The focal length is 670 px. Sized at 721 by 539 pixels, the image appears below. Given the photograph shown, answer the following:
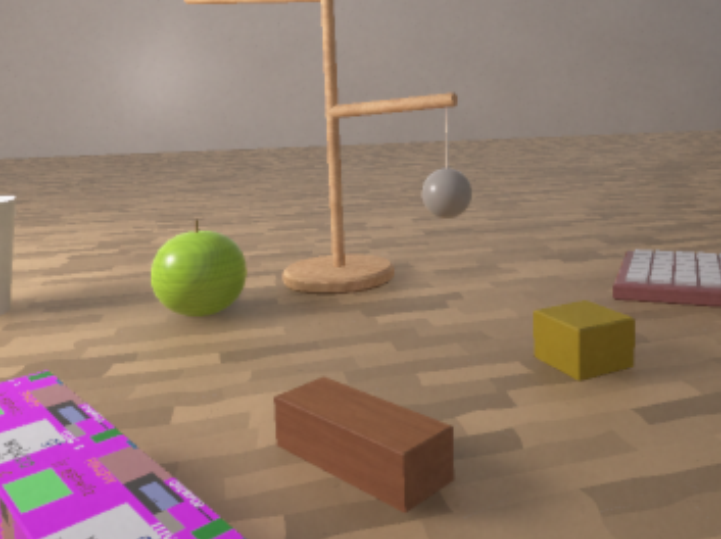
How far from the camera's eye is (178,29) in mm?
2689

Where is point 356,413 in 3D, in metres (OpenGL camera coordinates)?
(-0.001, -0.063, -0.313)

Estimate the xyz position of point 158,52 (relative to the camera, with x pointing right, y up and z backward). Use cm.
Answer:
(-79.8, 86.9, -269.9)

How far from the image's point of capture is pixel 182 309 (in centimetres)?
53.8

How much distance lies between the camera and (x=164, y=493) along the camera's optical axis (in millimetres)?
234

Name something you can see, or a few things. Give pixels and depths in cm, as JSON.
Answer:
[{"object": "ball", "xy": [446, 192], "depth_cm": 54.2}, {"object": "block", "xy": [585, 339], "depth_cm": 38.1}]

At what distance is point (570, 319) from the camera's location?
0.397 m

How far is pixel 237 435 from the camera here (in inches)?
14.11

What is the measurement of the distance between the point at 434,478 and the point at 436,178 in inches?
12.04

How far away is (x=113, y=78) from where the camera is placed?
2699 millimetres

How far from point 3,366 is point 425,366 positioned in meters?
0.275

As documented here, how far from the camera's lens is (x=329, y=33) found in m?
0.585

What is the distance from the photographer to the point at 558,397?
1.216 ft
